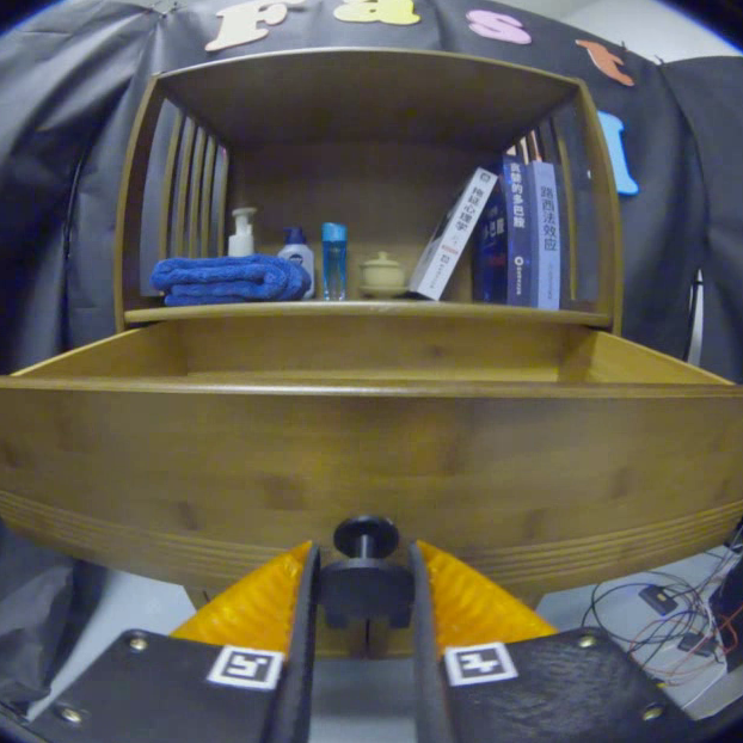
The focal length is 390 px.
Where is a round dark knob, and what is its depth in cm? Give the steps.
Position in the image: (367, 535)
Edges: (333, 535), (399, 538)
Size in the image = √((399 - 333)² + (538 - 535)²) = 66 px
True size ≈ 2.6 cm
Distance = focal length × true size / size in the image = 390 × 2.6 / 66 = 15.4 cm
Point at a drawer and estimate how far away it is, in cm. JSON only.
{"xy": [182, 448], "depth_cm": 14.7}
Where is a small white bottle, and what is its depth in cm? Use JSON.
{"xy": [293, 231], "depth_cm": 59.2}
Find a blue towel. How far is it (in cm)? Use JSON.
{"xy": [229, 278], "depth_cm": 39.6}
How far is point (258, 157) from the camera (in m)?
0.598
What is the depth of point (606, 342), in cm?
34.8
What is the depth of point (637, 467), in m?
0.150
